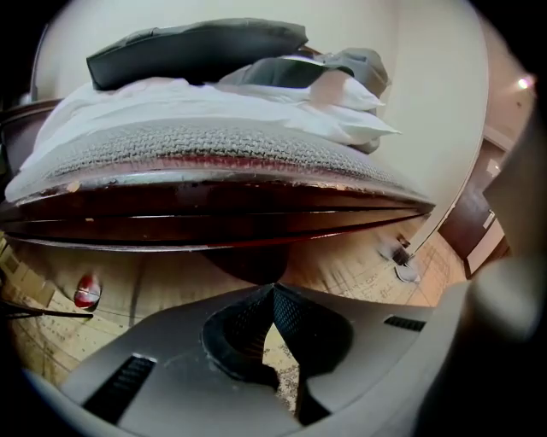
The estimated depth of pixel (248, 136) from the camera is 0.06 m.
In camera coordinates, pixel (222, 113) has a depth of 0.10 m.
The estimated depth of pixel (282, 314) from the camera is 0.09 m.
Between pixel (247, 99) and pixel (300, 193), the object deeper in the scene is pixel (247, 99).
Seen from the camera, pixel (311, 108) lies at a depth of 0.14 m.
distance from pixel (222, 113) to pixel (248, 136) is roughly 0.08 m
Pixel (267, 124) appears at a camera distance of 0.12 m.
